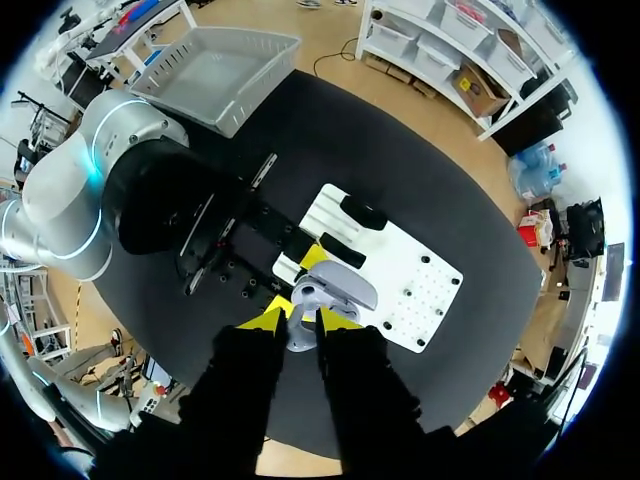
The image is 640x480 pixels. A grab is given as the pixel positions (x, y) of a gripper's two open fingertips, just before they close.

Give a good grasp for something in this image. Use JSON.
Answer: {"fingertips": [[351, 230], [367, 201]]}

